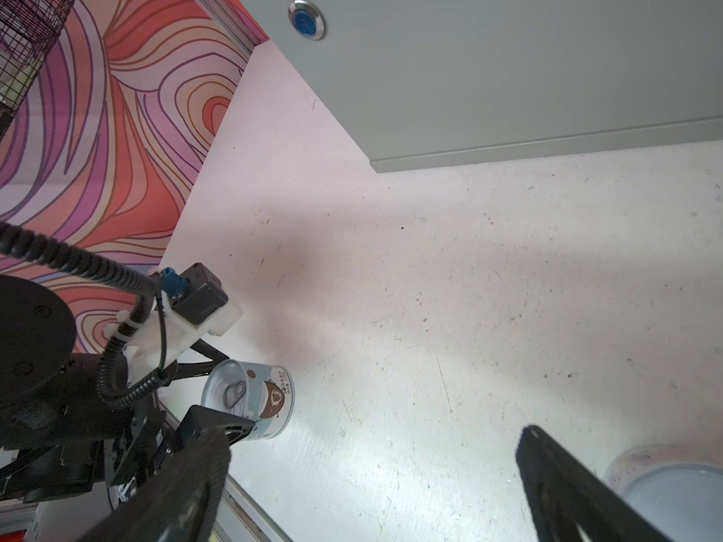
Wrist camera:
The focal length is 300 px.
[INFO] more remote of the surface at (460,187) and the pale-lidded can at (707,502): The surface at (460,187).
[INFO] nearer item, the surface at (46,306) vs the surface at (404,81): The surface at (46,306).
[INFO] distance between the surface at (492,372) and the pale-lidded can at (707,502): 5 in.
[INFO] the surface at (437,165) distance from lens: 13 in.
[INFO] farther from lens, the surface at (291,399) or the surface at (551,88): The surface at (291,399).
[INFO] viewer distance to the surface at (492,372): 9 in.
